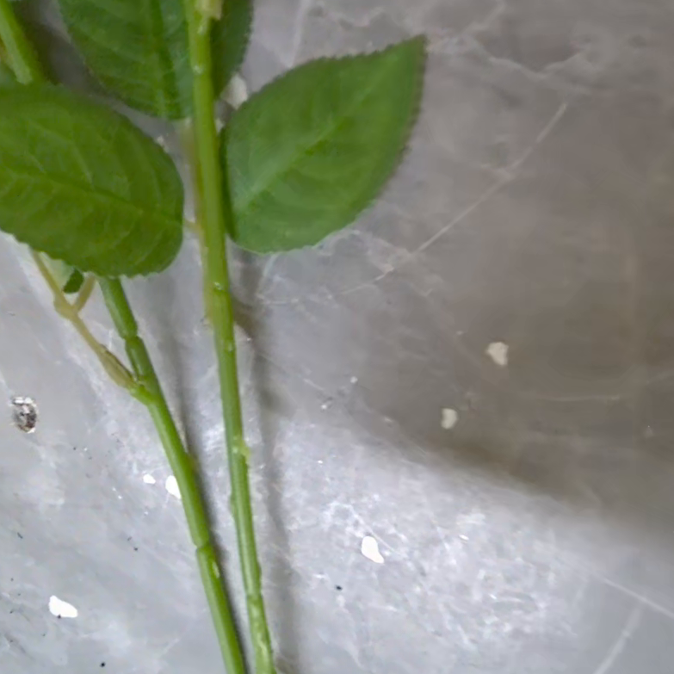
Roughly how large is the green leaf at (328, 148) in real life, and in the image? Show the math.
Actual size ≈ 4.1 cm
Edge pixels: (226, 172), (411, 130)
Size in pixels = √((411 - 226)² + (172 - 130)²) = 190 px
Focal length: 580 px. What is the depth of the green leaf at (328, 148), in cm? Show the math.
Depth = focal length × actual size / size in pixels = 580 × 4.1 / 190 = 12.5 cm
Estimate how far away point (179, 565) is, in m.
0.165
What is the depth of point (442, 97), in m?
0.121
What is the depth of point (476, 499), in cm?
13.8
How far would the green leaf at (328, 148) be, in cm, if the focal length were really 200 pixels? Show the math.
Depth = focal length × actual size / size in pixels = 200 × 4.1 / 190 = 4.3 cm
